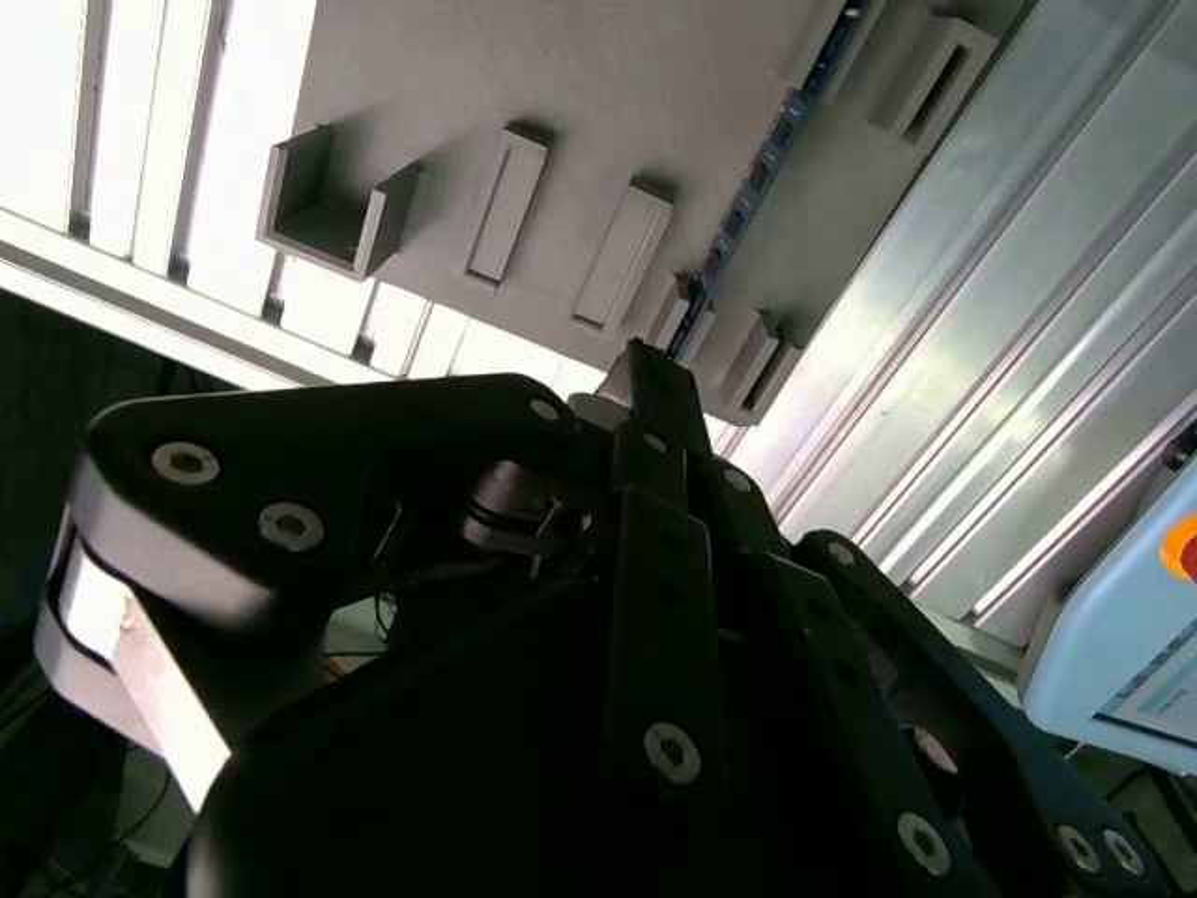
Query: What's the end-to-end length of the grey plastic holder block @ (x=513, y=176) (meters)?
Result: 0.05
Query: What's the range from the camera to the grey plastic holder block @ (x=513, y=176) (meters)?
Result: 0.26
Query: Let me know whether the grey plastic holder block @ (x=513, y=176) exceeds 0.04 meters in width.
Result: No
